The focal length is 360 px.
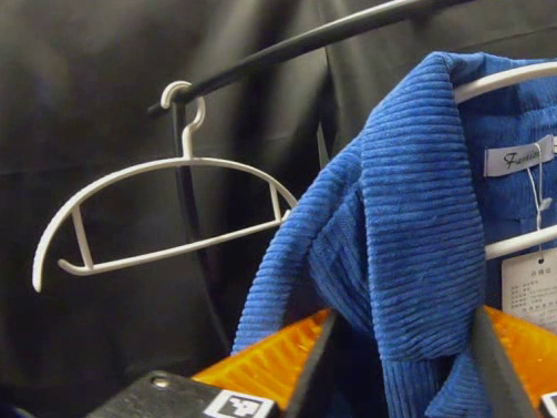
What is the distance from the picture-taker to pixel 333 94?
2.503ft

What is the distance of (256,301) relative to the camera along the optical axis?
0.133 m

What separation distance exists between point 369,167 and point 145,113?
1.741ft

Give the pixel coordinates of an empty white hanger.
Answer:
(162, 190)

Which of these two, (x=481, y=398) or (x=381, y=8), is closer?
(x=481, y=398)

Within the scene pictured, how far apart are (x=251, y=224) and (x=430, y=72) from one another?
0.571 meters

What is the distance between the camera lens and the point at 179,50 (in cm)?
57.9

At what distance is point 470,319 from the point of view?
0.112 m

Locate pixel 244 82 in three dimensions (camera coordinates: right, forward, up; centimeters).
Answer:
(-8.0, 65.7, 27.1)

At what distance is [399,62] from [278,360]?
2.231 feet

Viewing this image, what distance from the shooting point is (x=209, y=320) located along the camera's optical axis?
23.68 inches

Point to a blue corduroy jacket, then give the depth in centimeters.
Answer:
[422, 220], 10.9 centimeters

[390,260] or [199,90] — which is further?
[199,90]

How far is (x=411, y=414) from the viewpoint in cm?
11.0

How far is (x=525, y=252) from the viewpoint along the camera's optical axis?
0.150 meters

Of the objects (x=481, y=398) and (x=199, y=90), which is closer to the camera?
(x=481, y=398)

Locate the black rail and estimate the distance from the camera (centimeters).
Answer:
(383, 12), 19.0 centimeters

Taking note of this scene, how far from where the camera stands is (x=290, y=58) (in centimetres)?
25.5

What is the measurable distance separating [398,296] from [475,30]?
0.590 metres

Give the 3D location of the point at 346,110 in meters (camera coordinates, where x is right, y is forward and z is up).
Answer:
(0.145, 0.747, 0.248)
